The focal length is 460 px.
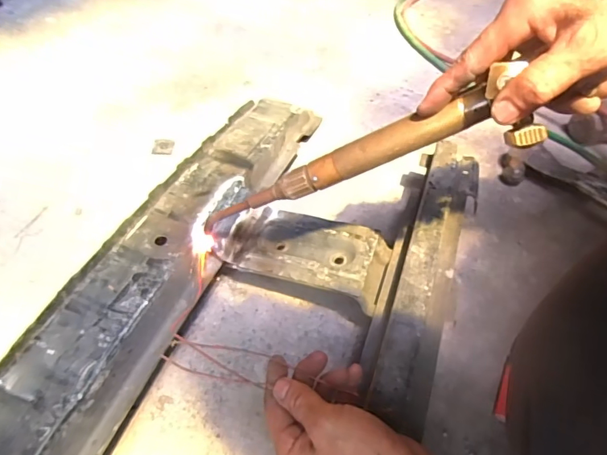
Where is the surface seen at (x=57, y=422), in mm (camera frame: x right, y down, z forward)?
(-193, 153, 358)

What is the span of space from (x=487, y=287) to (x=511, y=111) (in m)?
0.353

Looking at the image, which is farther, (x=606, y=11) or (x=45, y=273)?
(x=45, y=273)

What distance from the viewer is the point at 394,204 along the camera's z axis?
0.668 meters

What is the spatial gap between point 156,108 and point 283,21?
0.360m

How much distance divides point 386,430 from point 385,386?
0.100 meters

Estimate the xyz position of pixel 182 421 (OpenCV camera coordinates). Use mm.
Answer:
(-123, 197, 463)

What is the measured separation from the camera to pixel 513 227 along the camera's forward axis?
2.121ft

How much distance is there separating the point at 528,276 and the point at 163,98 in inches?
25.64

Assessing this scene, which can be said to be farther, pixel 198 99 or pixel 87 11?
pixel 87 11

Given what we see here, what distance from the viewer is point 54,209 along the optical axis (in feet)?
2.100

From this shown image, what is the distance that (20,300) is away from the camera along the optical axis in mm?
551

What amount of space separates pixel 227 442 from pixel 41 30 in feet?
2.961

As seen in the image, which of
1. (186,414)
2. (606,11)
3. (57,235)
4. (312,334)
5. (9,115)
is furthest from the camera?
(9,115)

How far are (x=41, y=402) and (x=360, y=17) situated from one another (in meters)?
0.957

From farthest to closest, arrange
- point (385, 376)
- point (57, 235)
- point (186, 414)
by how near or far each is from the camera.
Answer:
point (57, 235) → point (186, 414) → point (385, 376)

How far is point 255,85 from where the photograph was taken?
2.731 feet

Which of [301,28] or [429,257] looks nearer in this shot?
[429,257]

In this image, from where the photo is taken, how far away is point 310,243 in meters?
0.518

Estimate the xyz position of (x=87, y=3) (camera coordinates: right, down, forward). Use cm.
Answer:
(-48.3, -50.0, 101.8)

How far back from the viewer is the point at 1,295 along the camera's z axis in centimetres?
55.1

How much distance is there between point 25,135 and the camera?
2.389ft

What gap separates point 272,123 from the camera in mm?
652
